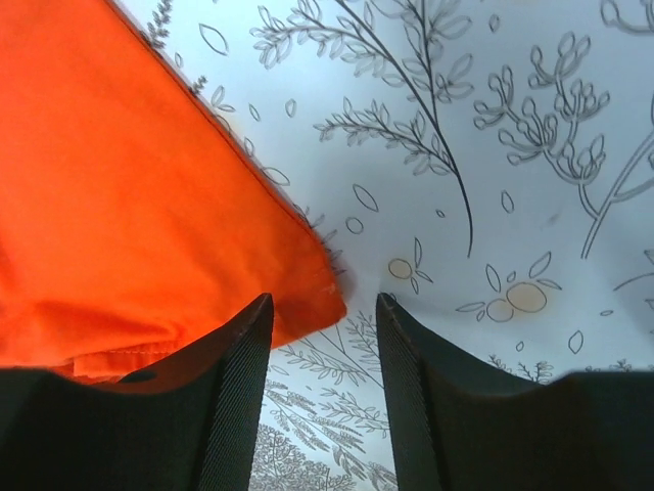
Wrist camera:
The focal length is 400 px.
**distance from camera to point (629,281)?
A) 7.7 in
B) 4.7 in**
B

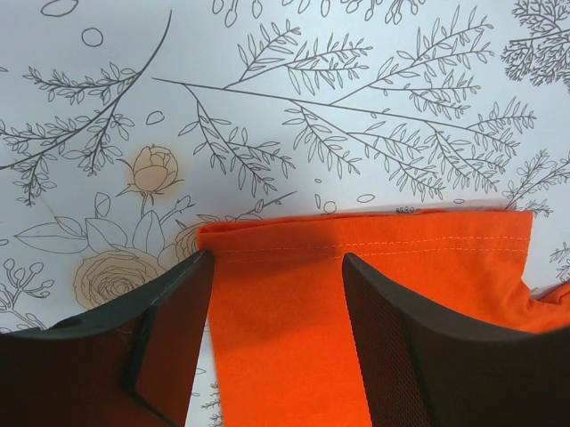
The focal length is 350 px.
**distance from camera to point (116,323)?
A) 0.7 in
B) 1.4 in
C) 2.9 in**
C

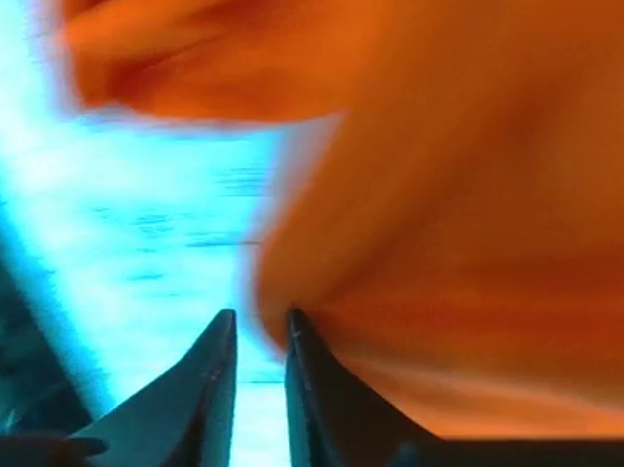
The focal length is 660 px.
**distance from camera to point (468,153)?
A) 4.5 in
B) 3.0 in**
A

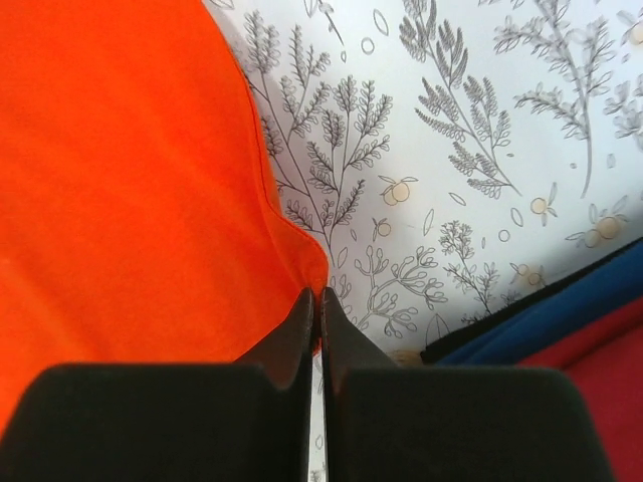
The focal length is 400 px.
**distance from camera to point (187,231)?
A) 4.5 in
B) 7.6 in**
B

